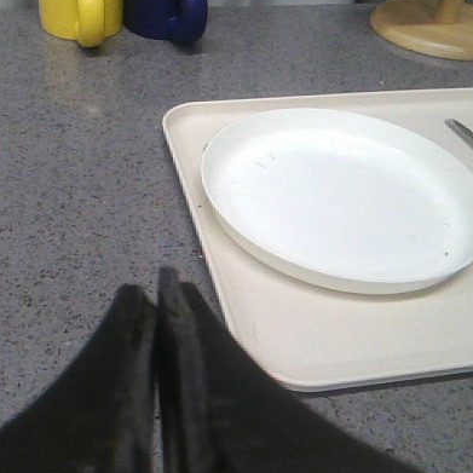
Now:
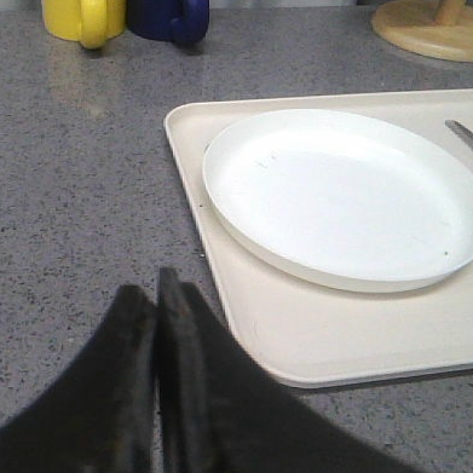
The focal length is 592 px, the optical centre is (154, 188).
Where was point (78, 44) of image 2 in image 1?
[75, 42]
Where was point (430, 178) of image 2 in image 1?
[430, 178]
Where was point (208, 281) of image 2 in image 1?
[207, 282]
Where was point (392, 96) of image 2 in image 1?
[392, 95]
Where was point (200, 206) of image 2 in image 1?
[198, 206]
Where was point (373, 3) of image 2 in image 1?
[372, 0]
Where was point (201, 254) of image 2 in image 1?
[200, 256]
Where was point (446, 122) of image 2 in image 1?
[447, 122]
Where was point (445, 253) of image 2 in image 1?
[446, 254]
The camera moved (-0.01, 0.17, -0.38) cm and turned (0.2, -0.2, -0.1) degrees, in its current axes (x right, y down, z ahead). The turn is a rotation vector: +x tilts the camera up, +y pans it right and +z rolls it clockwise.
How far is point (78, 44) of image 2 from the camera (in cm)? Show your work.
In image 1: (75, 42)
Lens distortion: small
Corrected for the turn = (75, 42) rotated by (-0.2, 0.2, 0.1) degrees = (77, 44)
Parallax in x = 77 - 78 = -1 px, too small to triangulate
Depth by eye: about 60.3 cm
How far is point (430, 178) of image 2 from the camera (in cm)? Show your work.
In image 1: (430, 178)
Lens distortion: small
Corrected for the turn = (430, 178) rotated by (-0.2, 0.2, 0.1) degrees = (433, 181)
Parallax in x = 433 - 430 = 3 px, too small to triangulate
Depth by eye: about 42.5 cm
